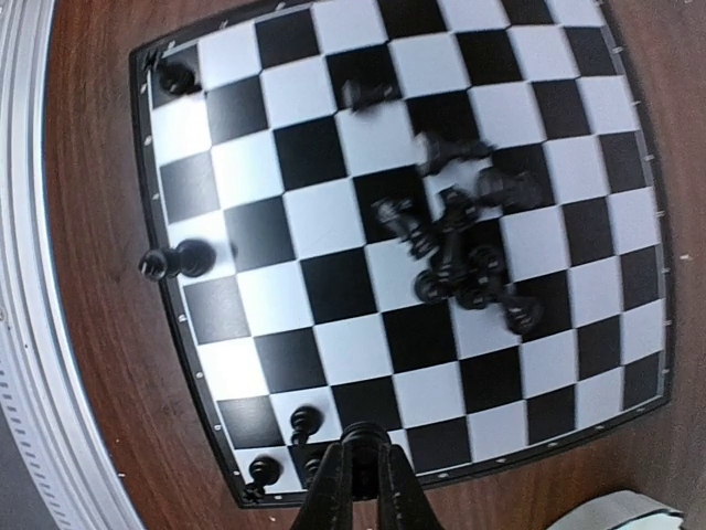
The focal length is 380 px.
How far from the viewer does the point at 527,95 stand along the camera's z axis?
0.158 m

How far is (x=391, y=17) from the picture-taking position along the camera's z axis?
0.158 meters

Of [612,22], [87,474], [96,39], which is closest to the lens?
[612,22]

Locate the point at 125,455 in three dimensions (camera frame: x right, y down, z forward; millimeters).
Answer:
(-167, 138, 207)

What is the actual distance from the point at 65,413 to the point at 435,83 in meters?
0.328

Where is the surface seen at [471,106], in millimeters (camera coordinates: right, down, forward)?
(53, -73, 161)

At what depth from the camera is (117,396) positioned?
0.202 m

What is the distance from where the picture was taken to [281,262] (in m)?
0.171

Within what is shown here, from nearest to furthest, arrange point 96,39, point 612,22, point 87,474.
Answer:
point 612,22
point 96,39
point 87,474

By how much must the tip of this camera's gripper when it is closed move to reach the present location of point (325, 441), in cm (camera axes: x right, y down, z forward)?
(-1.9, 3.8, 8.7)

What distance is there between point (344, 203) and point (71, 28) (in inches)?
9.92

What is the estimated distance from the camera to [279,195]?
0.169 m

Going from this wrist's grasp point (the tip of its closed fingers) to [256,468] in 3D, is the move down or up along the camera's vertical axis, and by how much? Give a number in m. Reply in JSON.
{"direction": "down", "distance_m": 0.057}

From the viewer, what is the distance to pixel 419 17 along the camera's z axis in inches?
6.20

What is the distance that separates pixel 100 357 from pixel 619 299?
31.2cm

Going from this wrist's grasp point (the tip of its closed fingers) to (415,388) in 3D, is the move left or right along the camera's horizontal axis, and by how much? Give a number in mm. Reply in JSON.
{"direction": "right", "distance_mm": 26}

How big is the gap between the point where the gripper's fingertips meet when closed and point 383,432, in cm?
1.0

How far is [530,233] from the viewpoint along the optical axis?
165 millimetres

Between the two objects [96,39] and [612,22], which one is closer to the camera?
[612,22]

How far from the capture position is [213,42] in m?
0.163

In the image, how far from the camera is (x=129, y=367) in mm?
199

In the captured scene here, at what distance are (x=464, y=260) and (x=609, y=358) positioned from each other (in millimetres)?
107

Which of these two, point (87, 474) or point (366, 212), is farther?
point (87, 474)

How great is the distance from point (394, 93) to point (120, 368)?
0.742ft

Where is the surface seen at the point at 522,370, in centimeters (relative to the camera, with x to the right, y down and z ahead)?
(8.2, 5.4, 17.1)

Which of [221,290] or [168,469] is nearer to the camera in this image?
[221,290]

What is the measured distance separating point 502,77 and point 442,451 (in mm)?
192
